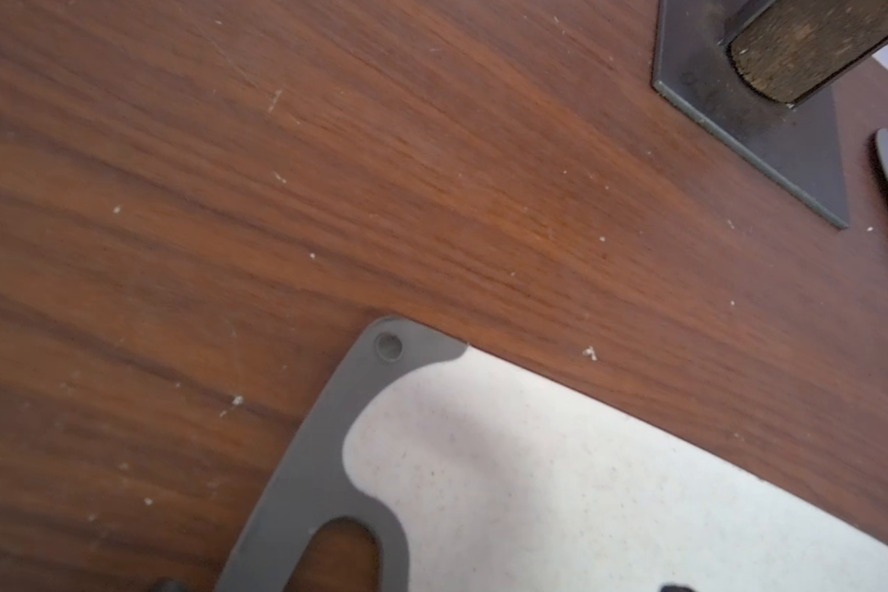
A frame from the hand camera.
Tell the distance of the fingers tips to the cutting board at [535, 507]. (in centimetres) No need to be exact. 4 centimetres, roughly.
